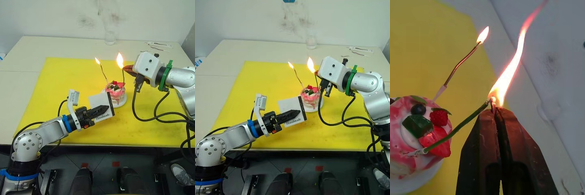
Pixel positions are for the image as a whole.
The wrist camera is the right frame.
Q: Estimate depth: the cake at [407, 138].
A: about 14.4 cm
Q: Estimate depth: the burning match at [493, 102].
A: about 10.9 cm
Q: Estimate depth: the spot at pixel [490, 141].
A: about 6.7 cm
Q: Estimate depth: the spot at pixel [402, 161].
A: about 14.0 cm
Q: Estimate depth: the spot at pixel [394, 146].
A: about 13.8 cm
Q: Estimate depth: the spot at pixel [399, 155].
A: about 13.9 cm
